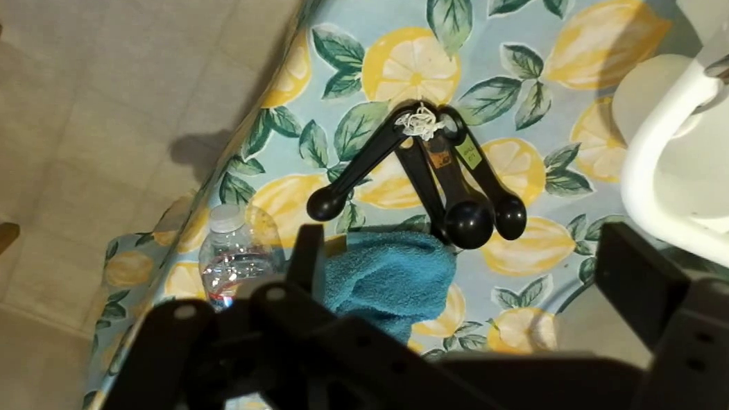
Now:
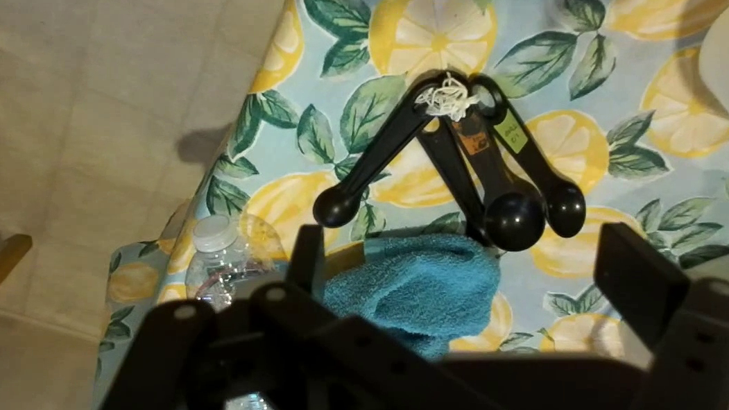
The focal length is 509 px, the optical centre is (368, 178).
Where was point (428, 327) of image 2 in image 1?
[394, 307]
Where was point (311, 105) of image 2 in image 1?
[312, 120]
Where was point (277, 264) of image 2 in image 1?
[274, 250]
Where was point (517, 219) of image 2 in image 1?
[471, 223]
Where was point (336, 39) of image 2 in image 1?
[336, 70]
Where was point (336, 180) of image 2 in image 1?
[327, 182]
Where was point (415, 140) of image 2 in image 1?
[393, 154]
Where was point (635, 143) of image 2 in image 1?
[566, 167]
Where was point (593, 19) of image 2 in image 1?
[534, 69]
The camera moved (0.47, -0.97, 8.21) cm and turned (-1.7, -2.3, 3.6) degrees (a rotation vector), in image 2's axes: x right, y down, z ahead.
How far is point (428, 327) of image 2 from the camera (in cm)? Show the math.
Same point in image 1: (394, 307)
Lens distortion: small
With the camera's turn undone = (394, 307) rotated by (1.7, 2.3, -3.6) degrees = (422, 289)
Shift in y = 289 - 327 = -38 px
Pixels from centre = 289 - 178 = 111 px
Depth = (focal length · move down - pixels from centre · move ahead) / shift = (509 · (-0.97) - 111 · 8.21) / (-38) = (-493.73 - 911.31) / (-38) = -1405.04 / (-38) = 37.0 cm
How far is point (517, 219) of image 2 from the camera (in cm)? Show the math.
Same point in image 1: (471, 223)
Lens distortion: small
With the camera's turn undone = (471, 223) rotated by (1.7, 2.3, -3.6) degrees = (494, 201)
Shift in x = 494 - 517 = -23 px
Pixels from centre = 494 - 368 = 126 px
Depth = (focal length · move right - pixels from centre · move ahead) / shift = (509 · 0.47 - 126 · 8.21) / (-23) = (239.23 - 1034.46) / (-23) = -795.23 / (-23) = 34.6 cm
